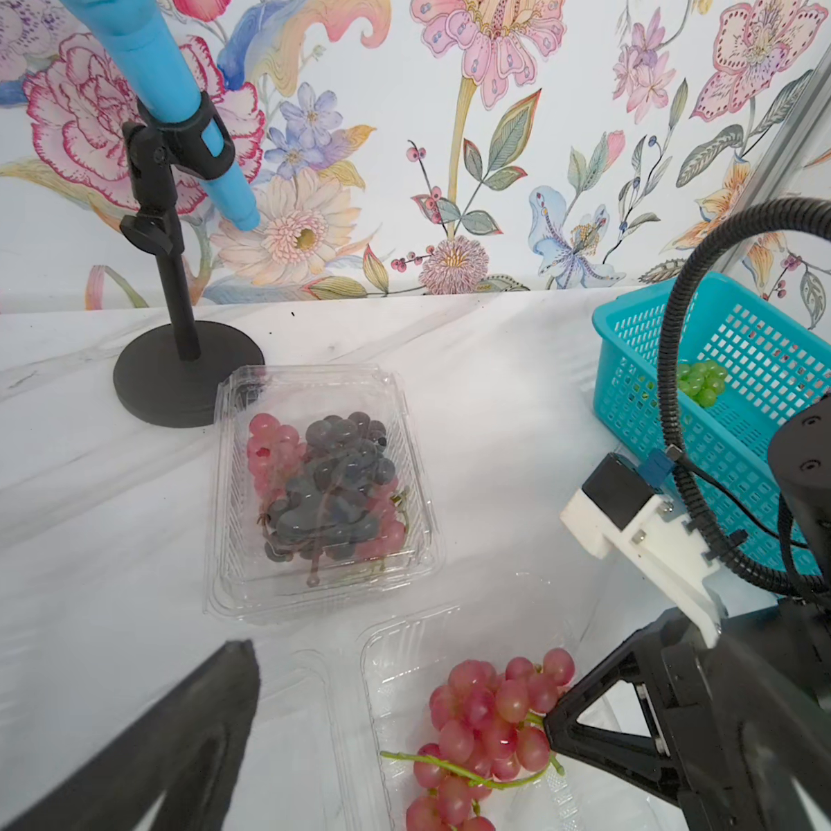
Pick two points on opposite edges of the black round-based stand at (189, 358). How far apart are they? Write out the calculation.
True size ≈ 10.3 cm
Opposite edges: (140, 418), (220, 323)
Size in the image = √((220 - 140)² + (418 - 323)²) = 124 px
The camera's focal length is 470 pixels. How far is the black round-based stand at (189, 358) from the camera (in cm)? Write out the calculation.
Depth = focal length · true size / size in the image = 470 · 10.3 / 124 = 39.0 cm
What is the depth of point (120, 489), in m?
0.324
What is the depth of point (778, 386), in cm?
53.7
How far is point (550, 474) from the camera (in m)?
0.431
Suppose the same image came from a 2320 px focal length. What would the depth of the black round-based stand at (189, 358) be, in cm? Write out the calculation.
Depth = focal length · true size / size in the image = 2320 · 10.3 / 124 = 192.7 cm
